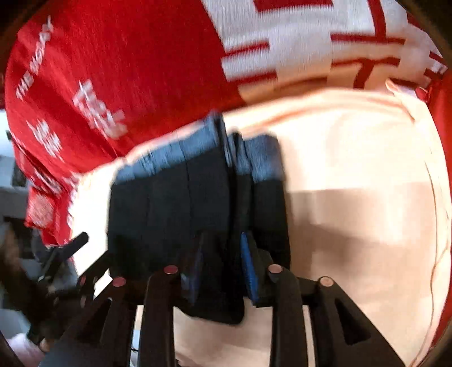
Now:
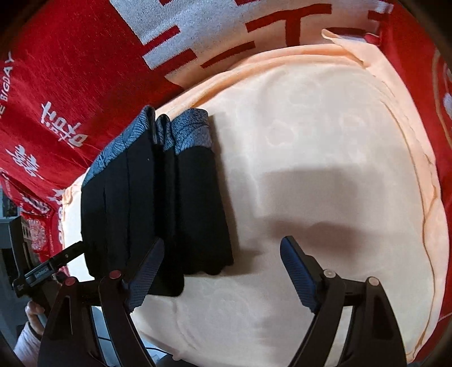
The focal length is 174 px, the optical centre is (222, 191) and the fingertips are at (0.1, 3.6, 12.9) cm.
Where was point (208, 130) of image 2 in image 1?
[280, 160]
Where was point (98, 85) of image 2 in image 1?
[158, 78]
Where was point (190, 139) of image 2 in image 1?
[268, 167]
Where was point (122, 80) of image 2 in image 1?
[189, 79]
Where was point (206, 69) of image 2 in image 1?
[276, 91]
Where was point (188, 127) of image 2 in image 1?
[265, 154]
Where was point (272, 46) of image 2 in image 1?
[340, 84]
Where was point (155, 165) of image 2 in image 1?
[229, 189]
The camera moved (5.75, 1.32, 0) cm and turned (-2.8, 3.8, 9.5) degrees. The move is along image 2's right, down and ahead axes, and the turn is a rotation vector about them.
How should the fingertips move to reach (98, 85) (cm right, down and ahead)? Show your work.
Same point in image 1: (158, 78)
Lens distortion: too large to triangulate
Estimated depth ≈ 15.6 cm
Right of the camera ≈ -16.8 cm
Down from the camera ≈ -14.3 cm
Offset = (right, down, depth) - fingertips = (-16.8, -14.3, 15.6) - (0.1, 3.6, 12.9) = (-16.9, -17.9, 2.7) cm
Is that point where the fingertips would close? no
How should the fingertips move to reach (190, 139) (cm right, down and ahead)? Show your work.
Same point in image 1: (268, 167)
Lens distortion: small
Without the rotation = (268, 167) rotated by (2.8, -3.8, -9.5) degrees = (251, 152)
Disparity in x = 251 - 190 = 61 px
Pixels from centre = 251 - 222 = 29 px
Depth = (focal length · move right - pixels from centre · move ahead) / disparity = (174 · 5.75 - 29 · 0) / 61 = (1000.5 - 0) / 61 = 1000.5 / 61 = 16.4 cm
Right of the camera ≈ -3.1 cm
Down from the camera ≈ -5.1 cm
Offset = (right, down, depth) - fingertips = (-3.1, -5.1, 16.4) - (0.1, 3.6, 12.9) = (-3.2, -8.7, 3.5) cm
Is that point where the fingertips would close? no
